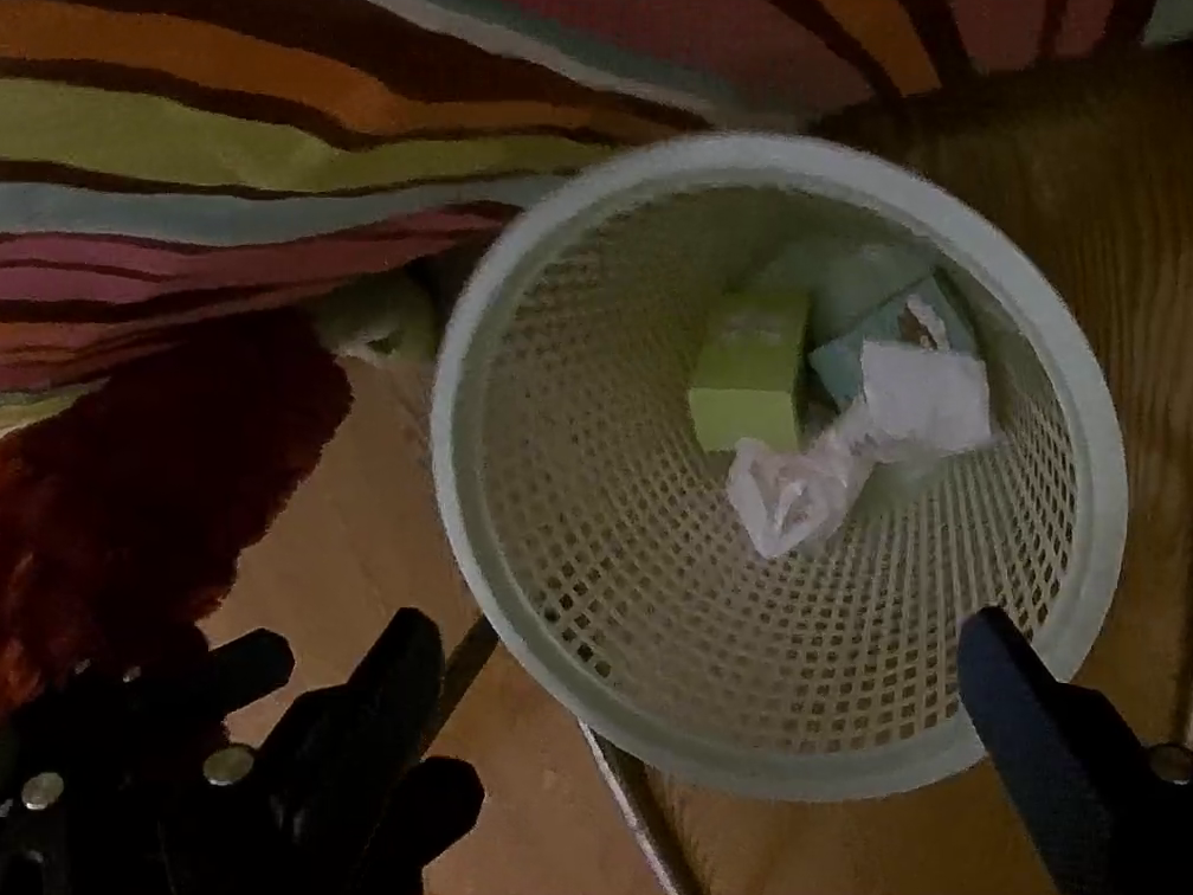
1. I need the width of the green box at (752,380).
2.3 inches
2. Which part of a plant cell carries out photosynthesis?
The chloroplast
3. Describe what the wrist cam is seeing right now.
The camera looks down into a pale mesh basket with some trash at the bottom, including a green box and crumpled white material. Striped fabric and something dark red and fuzzy are to the left, over a wood-look floor. Black gripper fingers show at the bottom of the dim image.
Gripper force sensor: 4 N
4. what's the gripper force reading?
The gripper force sensor reads 4 N.
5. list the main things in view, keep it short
Mesh basket, green box, crumpled white material, striped fabric, red fuzzy item, gripper fingers
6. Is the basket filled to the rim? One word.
No
